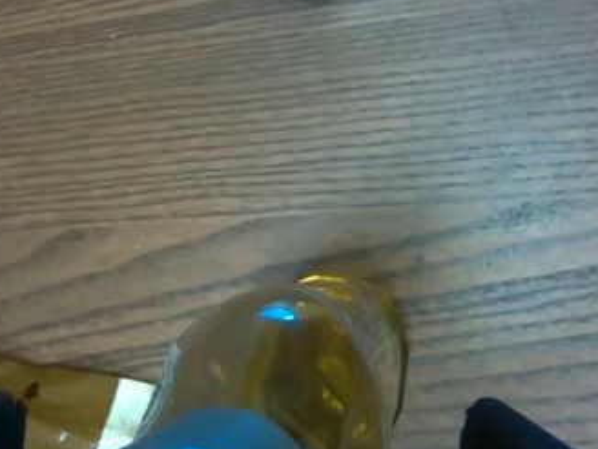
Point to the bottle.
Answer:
[292,367]

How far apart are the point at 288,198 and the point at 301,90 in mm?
43

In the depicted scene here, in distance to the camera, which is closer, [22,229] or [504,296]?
[504,296]

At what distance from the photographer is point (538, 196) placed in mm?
213

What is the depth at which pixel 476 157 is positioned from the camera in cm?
21.8

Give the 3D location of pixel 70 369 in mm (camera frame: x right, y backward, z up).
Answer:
(-94, -239, -60)

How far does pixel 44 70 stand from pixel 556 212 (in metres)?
0.220

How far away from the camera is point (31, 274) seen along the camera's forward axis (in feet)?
0.825

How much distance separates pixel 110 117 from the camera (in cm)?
24.9

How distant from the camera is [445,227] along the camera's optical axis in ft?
0.717

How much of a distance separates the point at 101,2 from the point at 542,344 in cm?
22.6

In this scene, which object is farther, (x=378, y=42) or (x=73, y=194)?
(x=73, y=194)

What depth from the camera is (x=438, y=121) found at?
0.222 metres

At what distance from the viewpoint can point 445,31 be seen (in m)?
0.224

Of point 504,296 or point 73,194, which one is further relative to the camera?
point 73,194

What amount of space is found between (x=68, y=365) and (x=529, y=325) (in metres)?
0.182

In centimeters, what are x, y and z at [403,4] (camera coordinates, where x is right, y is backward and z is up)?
(4.0, -22.8, 8.4)

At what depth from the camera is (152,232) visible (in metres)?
0.242
